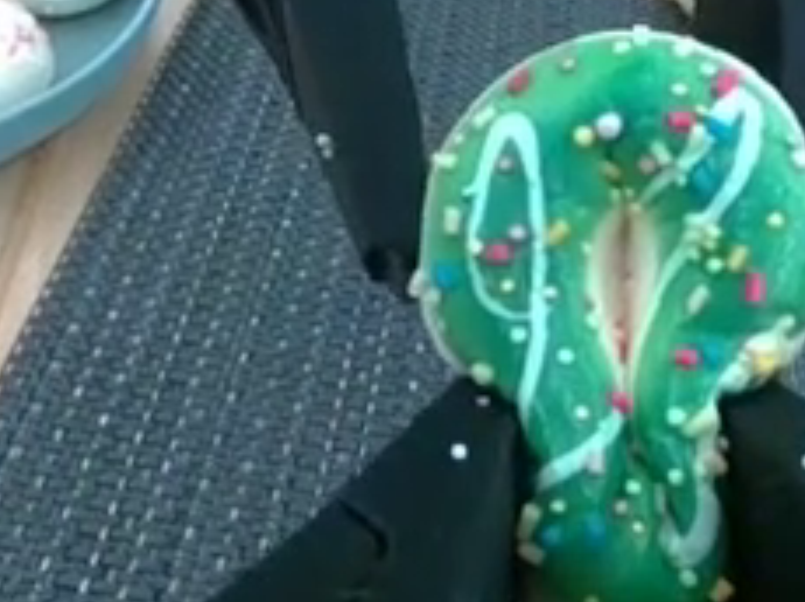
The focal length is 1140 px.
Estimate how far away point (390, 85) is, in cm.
11.9
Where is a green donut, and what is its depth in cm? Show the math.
Pixel: (628, 232)
Edge pixels: (417, 294), (781, 367)
Size in the image = sqrt((781 - 417)**2 + (367 - 294)**2) = 371 px
Physical size ~ 3.1 cm
Distance from the camera = focal length * physical size / size in the image = 1140 * 3.1 / 371 = 9.5 cm
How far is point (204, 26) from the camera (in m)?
0.314
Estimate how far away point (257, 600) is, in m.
0.062
